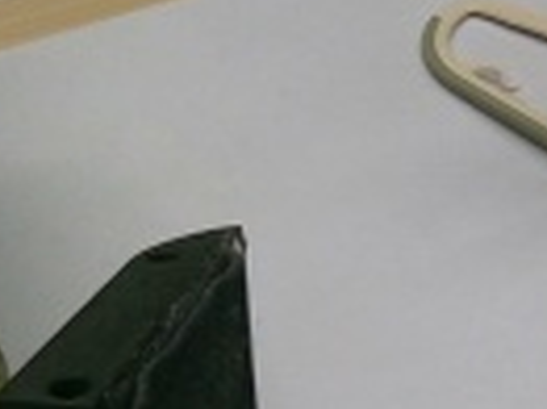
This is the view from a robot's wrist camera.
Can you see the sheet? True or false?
true
